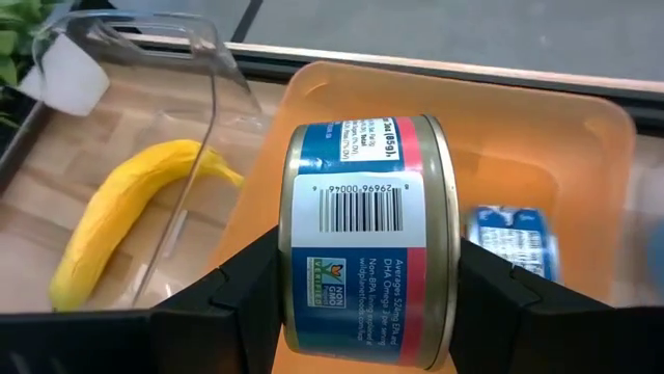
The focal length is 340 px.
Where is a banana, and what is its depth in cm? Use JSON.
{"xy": [114, 217], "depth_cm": 26.8}
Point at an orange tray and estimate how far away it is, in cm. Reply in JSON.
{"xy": [581, 165], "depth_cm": 19.0}
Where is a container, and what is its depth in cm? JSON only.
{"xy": [156, 84], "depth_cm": 35.4}
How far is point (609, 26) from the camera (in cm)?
96.3
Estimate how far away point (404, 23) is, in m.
1.162
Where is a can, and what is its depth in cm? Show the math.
Position in the image: (362, 244)
Endpoints: (279, 236), (459, 244)
Apparent size = sqrt((459 - 279)^2 + (244 - 236)^2) = 180 px
Physical size ≈ 4.4 cm
Distance from the camera = focal length * physical size / apparent size = 340 * 4.4 / 180 = 8.3 cm
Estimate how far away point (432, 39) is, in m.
1.107
